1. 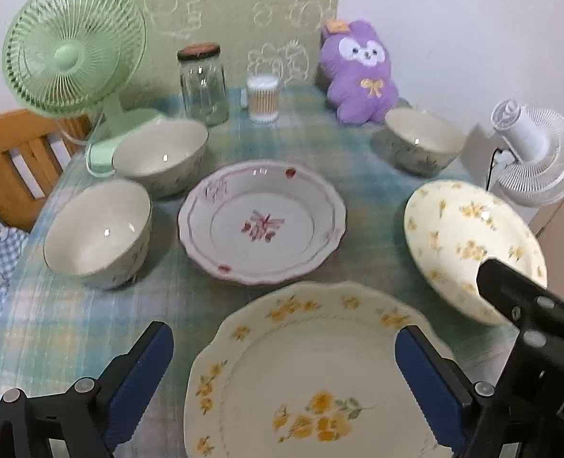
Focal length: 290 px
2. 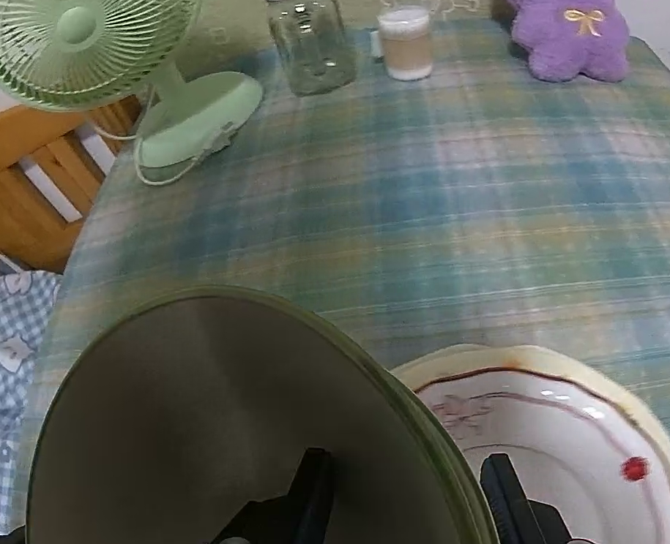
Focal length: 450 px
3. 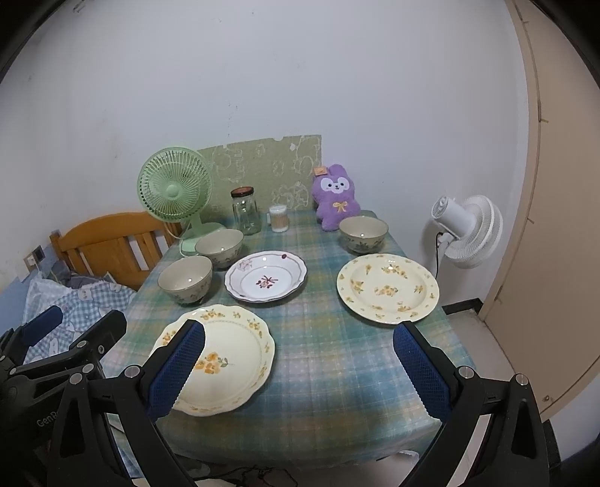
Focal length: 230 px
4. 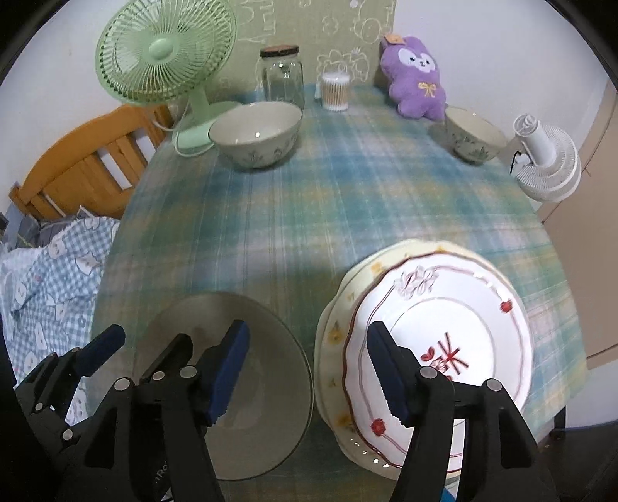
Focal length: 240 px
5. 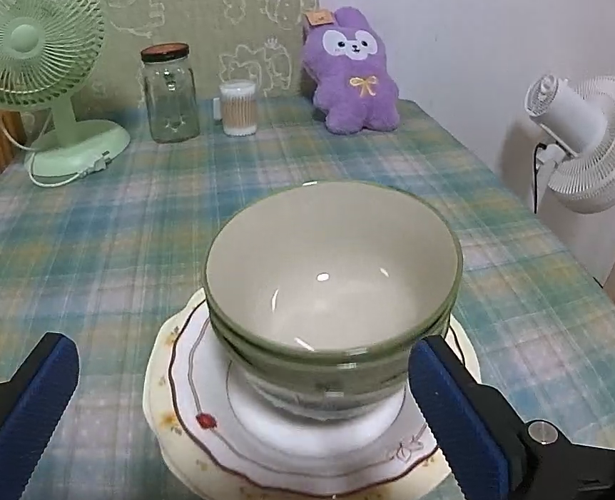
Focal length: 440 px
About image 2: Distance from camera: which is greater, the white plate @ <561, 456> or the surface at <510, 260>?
the surface at <510, 260>
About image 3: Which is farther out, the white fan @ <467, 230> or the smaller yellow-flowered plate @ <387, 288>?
the white fan
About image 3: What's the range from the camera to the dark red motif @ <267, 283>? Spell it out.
twenty inches
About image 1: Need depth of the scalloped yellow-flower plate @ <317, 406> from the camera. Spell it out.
eight inches
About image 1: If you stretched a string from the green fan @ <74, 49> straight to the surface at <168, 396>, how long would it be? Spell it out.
sixteen inches
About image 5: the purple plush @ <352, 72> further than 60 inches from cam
no
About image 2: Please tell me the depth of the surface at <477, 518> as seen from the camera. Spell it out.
two inches
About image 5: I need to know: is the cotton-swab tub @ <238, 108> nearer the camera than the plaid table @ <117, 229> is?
no
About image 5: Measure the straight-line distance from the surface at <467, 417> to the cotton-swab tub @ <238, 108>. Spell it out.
twenty-four inches
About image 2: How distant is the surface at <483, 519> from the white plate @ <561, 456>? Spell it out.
six inches
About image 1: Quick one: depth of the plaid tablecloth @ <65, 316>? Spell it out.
ten inches
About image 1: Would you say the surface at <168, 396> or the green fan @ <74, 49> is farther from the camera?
the green fan @ <74, 49>
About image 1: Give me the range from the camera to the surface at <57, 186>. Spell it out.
sixteen inches
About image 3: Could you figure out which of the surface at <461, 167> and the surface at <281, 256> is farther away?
the surface at <461, 167>
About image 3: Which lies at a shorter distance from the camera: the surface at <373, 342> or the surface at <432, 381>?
the surface at <432, 381>
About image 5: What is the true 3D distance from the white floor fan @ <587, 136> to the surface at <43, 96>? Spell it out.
thirty-six inches
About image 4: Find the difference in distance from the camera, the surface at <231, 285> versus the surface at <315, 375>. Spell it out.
three inches
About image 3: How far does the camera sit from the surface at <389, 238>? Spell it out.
twenty-five inches
